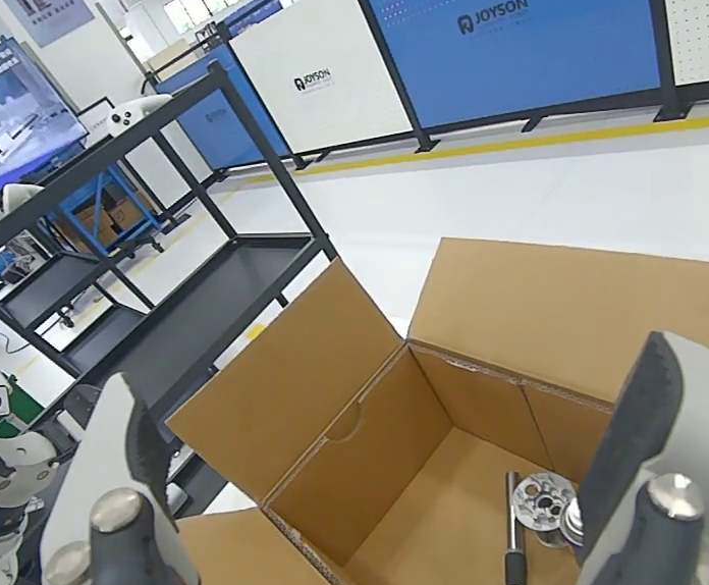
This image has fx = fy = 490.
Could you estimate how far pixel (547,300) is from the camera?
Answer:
41.3 cm
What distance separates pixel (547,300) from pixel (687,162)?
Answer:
185.3 cm
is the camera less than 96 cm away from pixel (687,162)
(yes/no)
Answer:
No
